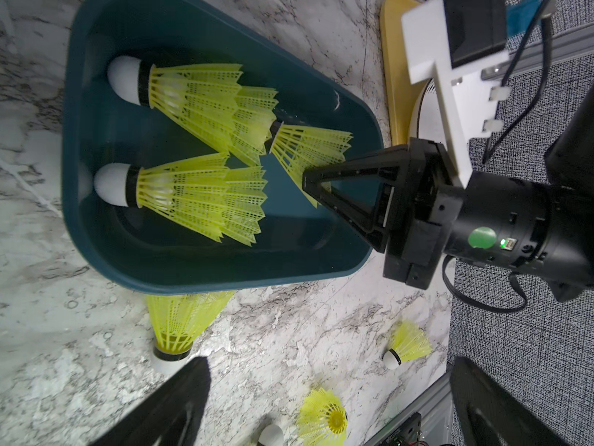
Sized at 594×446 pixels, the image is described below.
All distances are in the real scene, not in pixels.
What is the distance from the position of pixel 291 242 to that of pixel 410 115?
29.0cm

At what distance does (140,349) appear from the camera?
0.676 ft

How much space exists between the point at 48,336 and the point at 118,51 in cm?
17.5

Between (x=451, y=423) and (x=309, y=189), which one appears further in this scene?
(x=451, y=423)

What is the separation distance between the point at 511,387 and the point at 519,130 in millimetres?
564

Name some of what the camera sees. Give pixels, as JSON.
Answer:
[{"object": "storage box", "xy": [232, 270]}]

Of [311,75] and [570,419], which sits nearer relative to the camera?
[311,75]

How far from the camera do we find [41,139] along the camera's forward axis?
0.170 metres

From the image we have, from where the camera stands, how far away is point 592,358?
16.50 inches

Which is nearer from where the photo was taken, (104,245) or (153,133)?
(104,245)

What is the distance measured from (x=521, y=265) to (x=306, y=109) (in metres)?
0.218

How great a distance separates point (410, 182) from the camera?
0.136 meters

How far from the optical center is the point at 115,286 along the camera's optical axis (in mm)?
195

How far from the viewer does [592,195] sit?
114mm

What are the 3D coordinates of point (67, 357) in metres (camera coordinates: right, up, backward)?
(-0.151, -0.084, -0.183)

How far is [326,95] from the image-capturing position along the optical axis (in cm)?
22.9

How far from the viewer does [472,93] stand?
4.88 inches

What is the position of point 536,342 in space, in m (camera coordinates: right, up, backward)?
(0.530, -0.248, -0.488)
